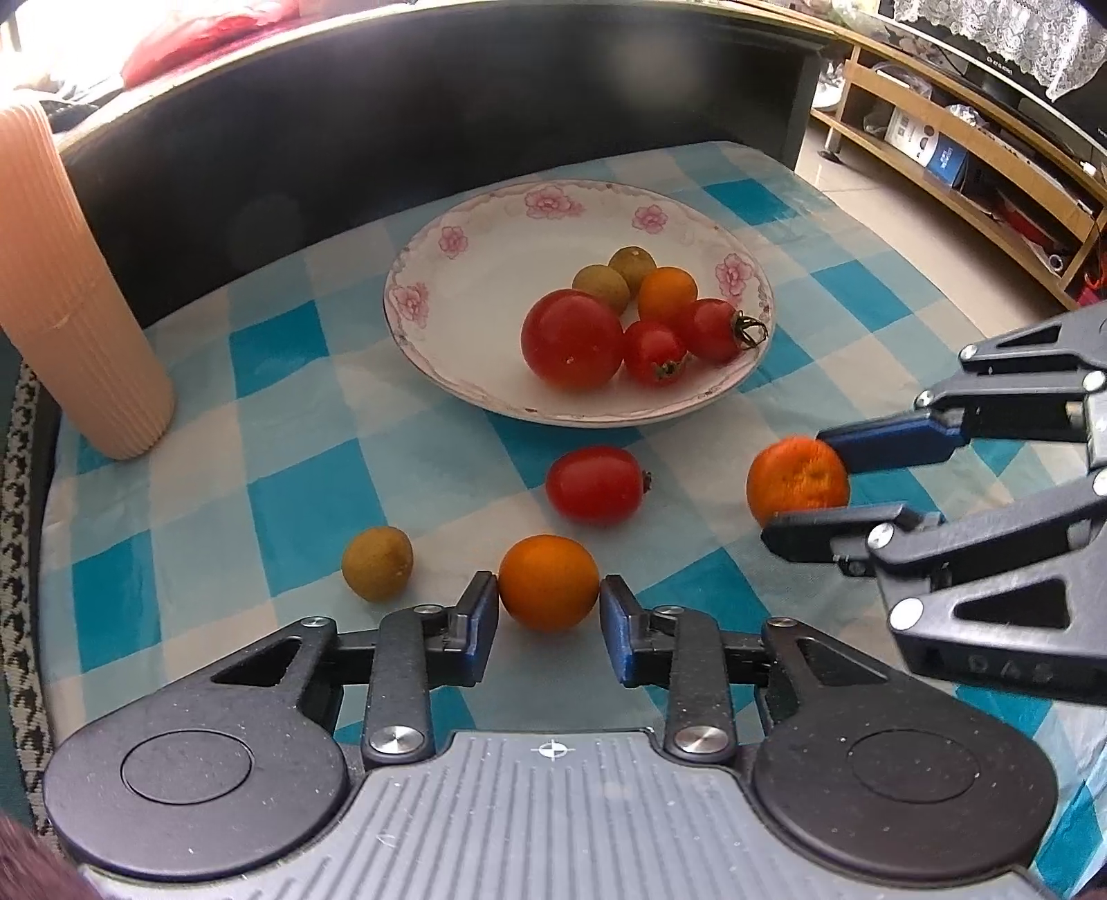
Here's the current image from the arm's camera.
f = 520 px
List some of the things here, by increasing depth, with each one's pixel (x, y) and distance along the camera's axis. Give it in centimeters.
brown round fruit: [377, 564]; 16.6 cm
red tomato: [602, 486]; 18.2 cm
red tomato: [572, 341]; 19.8 cm
red tomato: [715, 332]; 20.4 cm
red tomato: [656, 356]; 20.6 cm
brown round fruit: [604, 283]; 23.2 cm
brown round fruit: [632, 263]; 24.0 cm
white floral plate: [458, 298]; 25.2 cm

